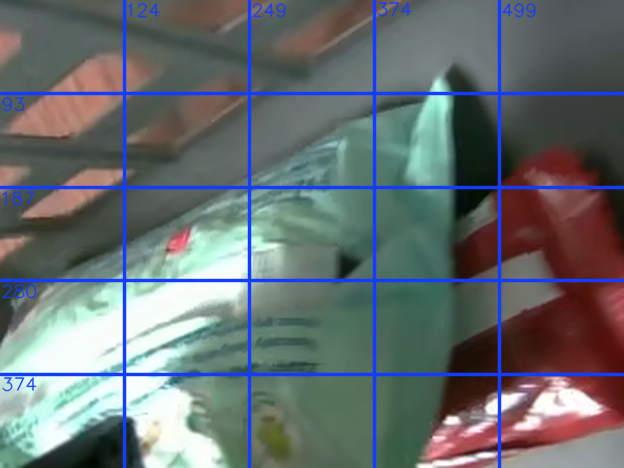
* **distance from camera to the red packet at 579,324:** 93 mm
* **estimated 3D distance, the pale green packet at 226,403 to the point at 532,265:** 51 mm
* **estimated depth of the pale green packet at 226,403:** 93 mm
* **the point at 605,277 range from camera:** 93 mm
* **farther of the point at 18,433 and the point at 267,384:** the point at 18,433
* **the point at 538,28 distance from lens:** 108 mm
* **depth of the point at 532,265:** 99 mm
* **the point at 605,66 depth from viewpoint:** 105 mm
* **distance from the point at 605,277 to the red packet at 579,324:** 8 mm
